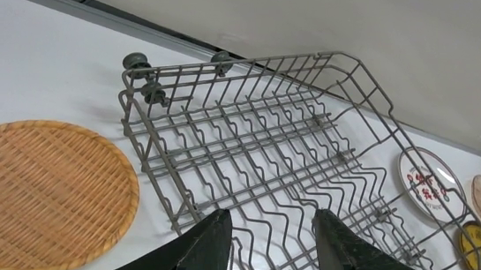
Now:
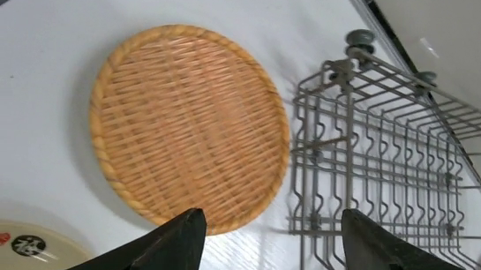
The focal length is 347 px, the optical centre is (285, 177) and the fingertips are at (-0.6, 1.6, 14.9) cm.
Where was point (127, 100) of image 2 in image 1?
out of view
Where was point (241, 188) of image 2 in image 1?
[104, 217]
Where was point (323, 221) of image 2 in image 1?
[203, 206]
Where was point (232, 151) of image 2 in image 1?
[84, 195]
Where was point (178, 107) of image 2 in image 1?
[16, 188]
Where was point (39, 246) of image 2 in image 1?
out of view
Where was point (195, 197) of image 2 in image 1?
[63, 242]
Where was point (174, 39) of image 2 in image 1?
out of view
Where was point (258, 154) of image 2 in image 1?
[108, 187]
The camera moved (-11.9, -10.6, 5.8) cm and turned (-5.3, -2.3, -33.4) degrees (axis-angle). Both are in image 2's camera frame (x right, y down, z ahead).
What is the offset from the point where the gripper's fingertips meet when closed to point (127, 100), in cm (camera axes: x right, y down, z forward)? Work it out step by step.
Match in image 1: out of view, so can't triangulate
Depth ≈ 25.3 cm
Right of the camera = (x - centre x) * depth / focal length = (127 - 285) * 25.3 / 347 = -11.5 cm
Down from the camera = (y - centre y) * depth / focal length = (100 - 177) * 25.3 / 347 = -5.6 cm
Offset = (right, down, depth) - fingertips = (-11.5, -5.6, 25.3) - (-0.6, 1.6, 14.9) = (-10.9, -7.2, 10.4) cm
If I closed now, would that point be between the fingertips? no
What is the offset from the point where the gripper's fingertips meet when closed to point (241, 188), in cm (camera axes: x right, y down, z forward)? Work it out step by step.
Match in image 1: (104, 217)
Lens distortion: small
With the camera's turn undone = (104, 217) rotated by (5.3, 2.3, 33.4) degrees = (136, 85)
Shift in x = 136 - 241 = -105 px
Pixels from centre = 136 - 285 = -149 px
Depth = (focal length * move right - pixels from centre * move ahead) / shift = (347 * (-11.9) - (-149) * 5.8) / (-105) = (-4129.3 - (-864.2)) / (-105) = -3265.1 / (-105) = 31.1 cm
Right of the camera = (x - centre x) * depth / focal length = (241 - 285) * 31.1 / 347 = -3.9 cm
Down from the camera = (y - centre y) * depth / focal length = (188 - 177) * 31.1 / 347 = 1.0 cm
Offset = (right, down, depth) - fingertips = (-3.9, 1.0, 31.1) - (-0.6, 1.6, 14.9) = (-3.3, -0.6, 16.2) cm
If I closed now, would that point be between the fingertips? no
